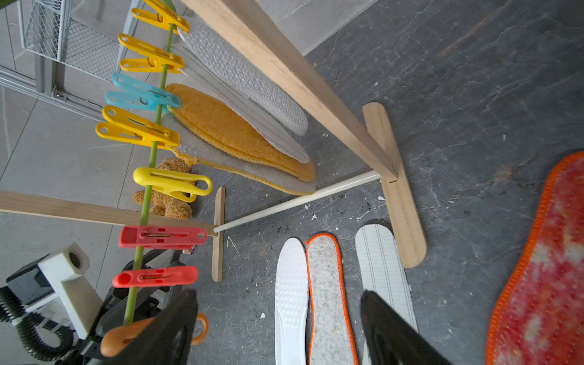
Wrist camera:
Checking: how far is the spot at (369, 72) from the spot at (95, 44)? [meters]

A string stretched from the spot at (369, 72) to the spot at (95, 44) would measure 0.550 meters.

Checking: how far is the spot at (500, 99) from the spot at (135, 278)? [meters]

A string stretched from the spot at (500, 99) to the spot at (135, 278) would measure 0.383 meters.

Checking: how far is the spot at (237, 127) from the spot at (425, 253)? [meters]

A string stretched from the spot at (237, 127) to the spot at (425, 253) would measure 0.257 meters.

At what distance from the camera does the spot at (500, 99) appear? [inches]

The distance between the lens and the spot at (500, 99) is 9.1 inches.

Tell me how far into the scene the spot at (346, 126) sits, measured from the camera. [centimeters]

The camera is separated from the spot at (346, 126) by 16.6 centimeters.

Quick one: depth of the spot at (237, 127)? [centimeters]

Seen from the camera, the spot at (237, 127) lies at a depth of 24.5 centimeters.

